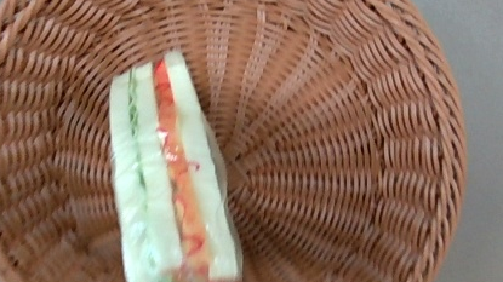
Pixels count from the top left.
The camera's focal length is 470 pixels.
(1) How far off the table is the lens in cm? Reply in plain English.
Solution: The camera is 31.4 cm above the table.
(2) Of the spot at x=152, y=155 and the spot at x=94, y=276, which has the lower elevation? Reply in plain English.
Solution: The one that's lower is the spot at x=94, y=276.
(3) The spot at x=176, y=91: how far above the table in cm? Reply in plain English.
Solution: The spot at x=176, y=91 is 4.8 cm above the table.
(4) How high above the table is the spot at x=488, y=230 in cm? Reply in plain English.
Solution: The spot at x=488, y=230 is 0.0 cm above the table.
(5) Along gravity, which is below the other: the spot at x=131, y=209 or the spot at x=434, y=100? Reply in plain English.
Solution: Of the spot at x=131, y=209 and the spot at x=434, y=100, the spot at x=434, y=100 is lower.
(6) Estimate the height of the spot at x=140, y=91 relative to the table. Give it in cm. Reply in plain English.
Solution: Relative to the table, the height of the spot at x=140, y=91 is 4.4 cm.
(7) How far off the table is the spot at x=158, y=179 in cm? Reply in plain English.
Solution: The spot at x=158, y=179 is 9.4 cm above the table.
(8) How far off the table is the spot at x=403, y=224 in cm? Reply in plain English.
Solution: Relative to the table, the height of the spot at x=403, y=224 is 3.2 cm.
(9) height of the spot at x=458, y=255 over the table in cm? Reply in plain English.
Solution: Measured up from the table, the spot at x=458, y=255 is at 0.0 cm.
